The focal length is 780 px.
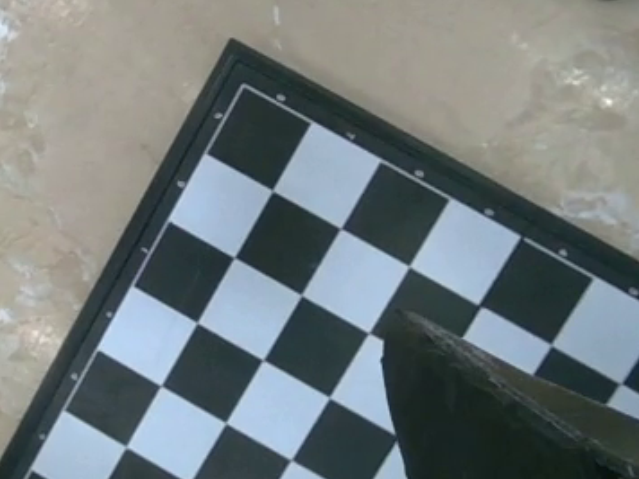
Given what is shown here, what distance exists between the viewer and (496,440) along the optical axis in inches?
4.10

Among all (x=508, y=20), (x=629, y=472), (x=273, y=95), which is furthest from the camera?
(x=508, y=20)

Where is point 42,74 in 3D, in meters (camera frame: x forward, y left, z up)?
(0.366, 0.136, 0.082)

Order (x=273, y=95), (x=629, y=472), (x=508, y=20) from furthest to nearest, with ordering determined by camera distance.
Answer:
(x=508, y=20), (x=273, y=95), (x=629, y=472)

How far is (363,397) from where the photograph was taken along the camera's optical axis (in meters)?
0.38

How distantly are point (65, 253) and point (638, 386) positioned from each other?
27.4 cm

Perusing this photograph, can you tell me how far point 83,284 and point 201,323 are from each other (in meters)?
0.07

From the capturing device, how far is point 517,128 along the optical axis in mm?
389

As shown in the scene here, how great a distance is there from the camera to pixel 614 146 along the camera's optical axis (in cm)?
39.3

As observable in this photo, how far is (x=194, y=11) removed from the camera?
1.212ft

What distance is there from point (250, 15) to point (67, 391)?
0.663ft

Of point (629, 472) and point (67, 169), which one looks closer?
point (629, 472)

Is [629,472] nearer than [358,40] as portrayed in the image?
Yes

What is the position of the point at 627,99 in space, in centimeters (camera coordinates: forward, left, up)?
(39.1, -13.8, 6.5)

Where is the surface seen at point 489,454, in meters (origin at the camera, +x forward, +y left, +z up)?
(0.107, -0.021, -0.028)

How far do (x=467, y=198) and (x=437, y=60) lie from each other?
0.221ft

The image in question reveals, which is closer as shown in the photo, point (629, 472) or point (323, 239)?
point (629, 472)

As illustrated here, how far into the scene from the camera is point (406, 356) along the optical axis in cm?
13.9

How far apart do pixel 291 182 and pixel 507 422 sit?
267mm

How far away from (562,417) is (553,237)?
0.942ft

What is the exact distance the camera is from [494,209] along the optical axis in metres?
0.37

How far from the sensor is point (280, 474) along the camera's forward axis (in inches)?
14.86

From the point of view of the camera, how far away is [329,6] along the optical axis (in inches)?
14.75
